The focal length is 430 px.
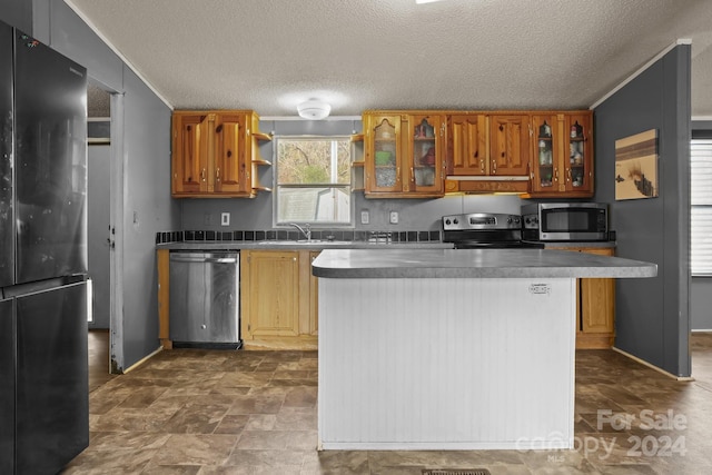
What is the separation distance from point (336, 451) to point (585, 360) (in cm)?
259

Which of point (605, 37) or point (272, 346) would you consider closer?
point (605, 37)

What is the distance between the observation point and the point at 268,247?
13.2 feet

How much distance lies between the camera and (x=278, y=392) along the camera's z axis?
292 centimetres

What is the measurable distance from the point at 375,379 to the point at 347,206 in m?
2.90

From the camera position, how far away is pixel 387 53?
3.25 m

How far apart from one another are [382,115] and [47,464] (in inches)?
149

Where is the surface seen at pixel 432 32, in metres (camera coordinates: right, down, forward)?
(0.52, -1.40, 2.94)

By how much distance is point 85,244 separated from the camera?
6.42ft

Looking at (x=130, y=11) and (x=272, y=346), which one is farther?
(x=272, y=346)

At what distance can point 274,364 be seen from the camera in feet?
11.7

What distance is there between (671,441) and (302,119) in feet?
13.4

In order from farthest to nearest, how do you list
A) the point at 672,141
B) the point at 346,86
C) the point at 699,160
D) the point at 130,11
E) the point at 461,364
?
the point at 699,160, the point at 346,86, the point at 672,141, the point at 130,11, the point at 461,364

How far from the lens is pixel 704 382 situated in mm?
3113

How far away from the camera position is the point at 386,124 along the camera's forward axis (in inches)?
175

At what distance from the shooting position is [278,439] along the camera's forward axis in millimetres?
2223

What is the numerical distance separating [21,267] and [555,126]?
4519mm

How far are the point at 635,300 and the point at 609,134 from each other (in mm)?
1599

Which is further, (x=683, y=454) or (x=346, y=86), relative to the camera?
(x=346, y=86)

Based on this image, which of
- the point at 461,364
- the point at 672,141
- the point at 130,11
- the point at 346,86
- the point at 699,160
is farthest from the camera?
the point at 699,160

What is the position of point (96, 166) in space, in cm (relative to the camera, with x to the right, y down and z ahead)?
(-293, -80, 486)

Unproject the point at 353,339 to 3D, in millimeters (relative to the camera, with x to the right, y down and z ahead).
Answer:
(-13, 485, 2041)

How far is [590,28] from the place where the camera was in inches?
113
